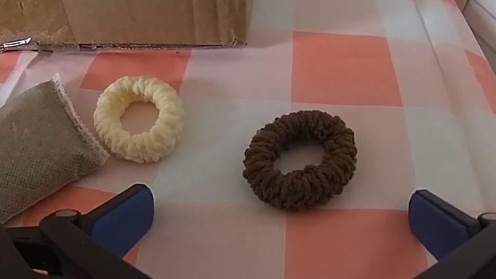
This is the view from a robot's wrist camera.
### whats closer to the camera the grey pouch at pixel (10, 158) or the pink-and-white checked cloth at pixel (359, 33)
That's the grey pouch.

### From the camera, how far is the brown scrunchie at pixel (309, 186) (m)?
Approximately 0.15 metres.

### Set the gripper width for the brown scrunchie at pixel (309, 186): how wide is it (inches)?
I'd say 2 inches.

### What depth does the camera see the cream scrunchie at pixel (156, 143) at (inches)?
I'd estimate 6 inches.

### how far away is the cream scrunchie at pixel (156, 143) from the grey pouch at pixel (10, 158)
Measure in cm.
7 centimetres

